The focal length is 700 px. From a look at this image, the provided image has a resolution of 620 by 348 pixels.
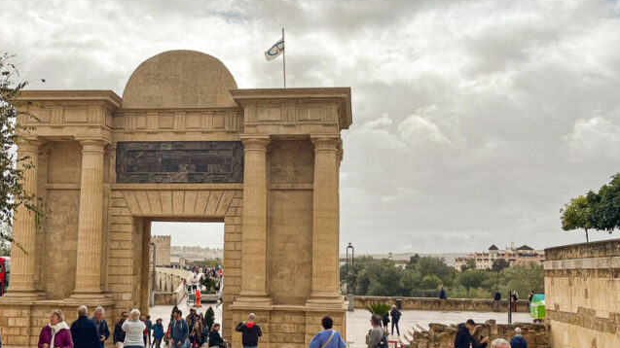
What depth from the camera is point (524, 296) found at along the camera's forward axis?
6723cm

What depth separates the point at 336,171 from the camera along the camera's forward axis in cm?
2230

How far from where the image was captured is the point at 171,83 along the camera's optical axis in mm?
23098

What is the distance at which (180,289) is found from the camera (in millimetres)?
58345

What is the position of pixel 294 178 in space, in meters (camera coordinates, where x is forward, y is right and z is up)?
(22.69, -0.52, -0.14)

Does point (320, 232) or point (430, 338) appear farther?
point (430, 338)

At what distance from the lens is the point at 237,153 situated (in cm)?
2257

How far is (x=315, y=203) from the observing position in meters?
21.9

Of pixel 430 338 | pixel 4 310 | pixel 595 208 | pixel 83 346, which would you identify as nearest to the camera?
pixel 83 346

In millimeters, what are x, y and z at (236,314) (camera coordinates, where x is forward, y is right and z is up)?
(21237, -2263, -4284)

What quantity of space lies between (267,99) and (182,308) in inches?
1077

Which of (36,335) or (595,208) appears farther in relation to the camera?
(595,208)

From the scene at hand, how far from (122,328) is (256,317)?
8.05 m

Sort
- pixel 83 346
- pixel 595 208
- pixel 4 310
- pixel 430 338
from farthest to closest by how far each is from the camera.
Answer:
pixel 595 208
pixel 430 338
pixel 4 310
pixel 83 346

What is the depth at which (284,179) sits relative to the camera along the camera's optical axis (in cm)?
2270

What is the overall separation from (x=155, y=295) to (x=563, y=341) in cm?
3001

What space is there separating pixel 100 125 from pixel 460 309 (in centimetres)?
2921

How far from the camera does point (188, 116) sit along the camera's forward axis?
74.7 ft

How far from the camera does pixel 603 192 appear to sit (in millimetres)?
47183

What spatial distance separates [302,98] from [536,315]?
63.7 ft

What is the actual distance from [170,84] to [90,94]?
267 centimetres

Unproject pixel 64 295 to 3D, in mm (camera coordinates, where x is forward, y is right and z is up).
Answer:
(22081, -7911, -3902)

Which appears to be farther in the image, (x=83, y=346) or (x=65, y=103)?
(x=65, y=103)
